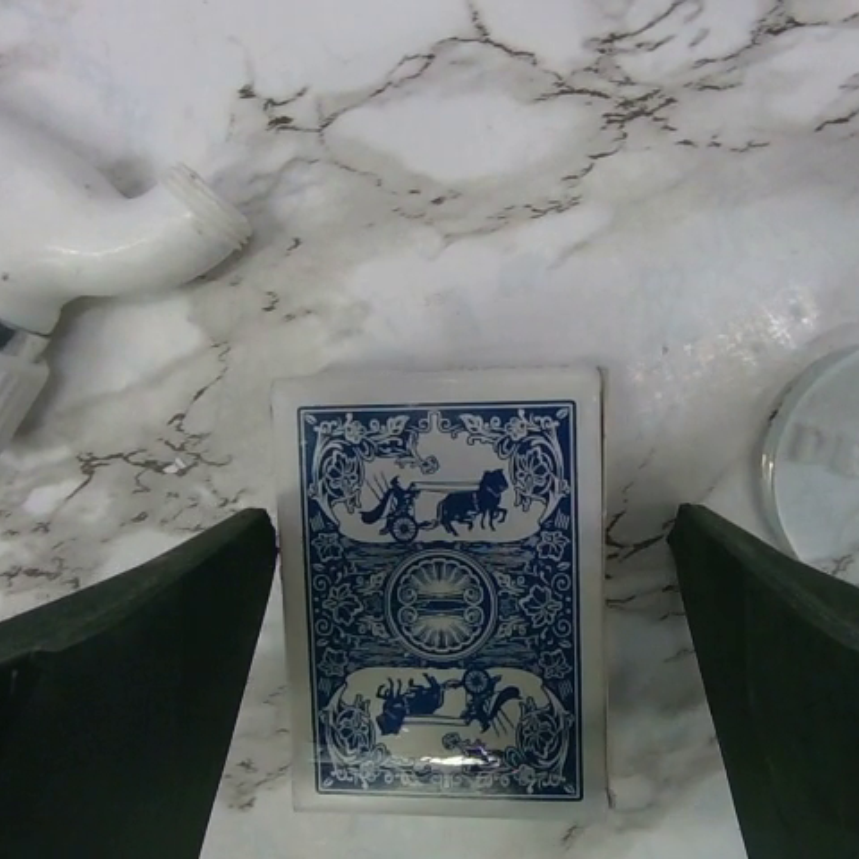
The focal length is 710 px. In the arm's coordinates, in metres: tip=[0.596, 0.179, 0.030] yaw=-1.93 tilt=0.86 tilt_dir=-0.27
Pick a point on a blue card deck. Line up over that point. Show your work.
Blue card deck: at (439, 493)
Where the gripper would land: (473, 526)
Error right in the image ≈ -0.005 m
Error up in the image ≈ 0.008 m
Image right, in the arm's axes = (cos(yaw), sin(yaw)) = (cos(-1.93), sin(-1.93)) = (-0.352, -0.936)
Image up, in the arm's axes = (-sin(yaw), cos(yaw)) = (0.936, -0.352)
Move = error right × image right + error up × image up = -0.005 × (-0.352, -0.936) + 0.008 × (0.936, -0.352) = (0.009, 0.002) m
Goal = tip + move = (0.596, 0.179) + (0.009, 0.002) = (0.605, 0.181) m
Distance to move = √(0.009² + 0.002²) = 0.009 m
Lined up before the move (within 0.02 m)? 0.009 < 0.02, so yes
